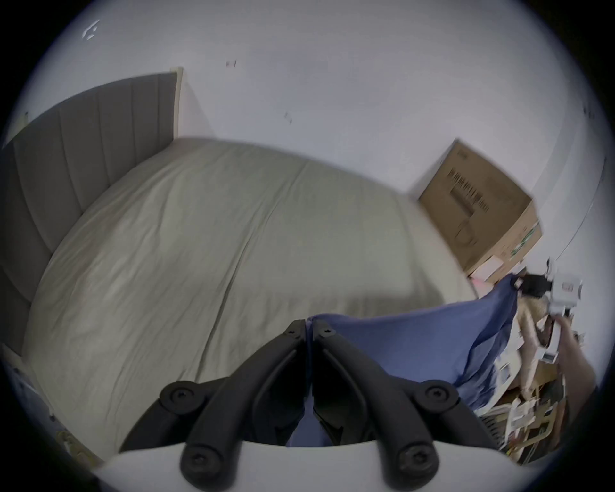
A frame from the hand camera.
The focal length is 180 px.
What's the z-distance of point (288, 134) from the camera?
(A) 0.125 m
(B) 0.231 m
(C) 0.428 m
(D) 0.792 m
D
What depth does the camera see point (280, 192) at?
(A) 0.560 m
(B) 1.064 m
A
Can you tell me whether point (297, 272) or point (251, 156) is closer to the camera?
(A) point (251, 156)
(B) point (297, 272)
B
What's the 3D distance point (280, 192) to point (251, 156)?
(A) 0.584 m
(B) 1.155 m
(C) 0.296 m
C
